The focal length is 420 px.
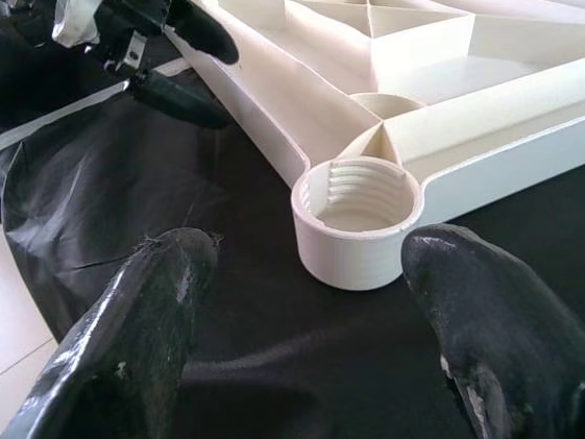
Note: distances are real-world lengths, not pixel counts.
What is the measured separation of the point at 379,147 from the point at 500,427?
0.170 m

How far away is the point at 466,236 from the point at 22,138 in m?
0.361

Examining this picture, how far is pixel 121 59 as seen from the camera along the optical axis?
0.234 m

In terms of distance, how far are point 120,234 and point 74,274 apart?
34 mm

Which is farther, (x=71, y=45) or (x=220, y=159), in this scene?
(x=220, y=159)

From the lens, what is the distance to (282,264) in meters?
0.217

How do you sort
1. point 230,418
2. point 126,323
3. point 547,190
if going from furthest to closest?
point 547,190 > point 230,418 > point 126,323

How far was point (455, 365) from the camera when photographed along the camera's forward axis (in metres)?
0.079

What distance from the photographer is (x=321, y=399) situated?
168 mm

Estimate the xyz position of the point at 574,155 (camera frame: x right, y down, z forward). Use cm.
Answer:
(15.5, -3.5, 23.4)

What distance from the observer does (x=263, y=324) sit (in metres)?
0.194

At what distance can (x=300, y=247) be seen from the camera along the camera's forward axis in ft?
0.649

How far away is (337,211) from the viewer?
21.4 centimetres

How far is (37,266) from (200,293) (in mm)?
206

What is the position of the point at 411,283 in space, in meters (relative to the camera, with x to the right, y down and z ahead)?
(0.028, 0.015, 0.100)

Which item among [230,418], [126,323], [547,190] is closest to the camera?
[126,323]

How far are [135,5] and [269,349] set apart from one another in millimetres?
195

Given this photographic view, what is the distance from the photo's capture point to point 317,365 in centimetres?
17.8

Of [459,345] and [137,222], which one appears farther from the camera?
[137,222]

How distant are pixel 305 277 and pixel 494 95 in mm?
146

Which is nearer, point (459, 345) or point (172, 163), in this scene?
point (459, 345)

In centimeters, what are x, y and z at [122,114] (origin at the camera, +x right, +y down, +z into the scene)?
(-14.2, -8.8, 34.3)

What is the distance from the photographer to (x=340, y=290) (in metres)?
0.202
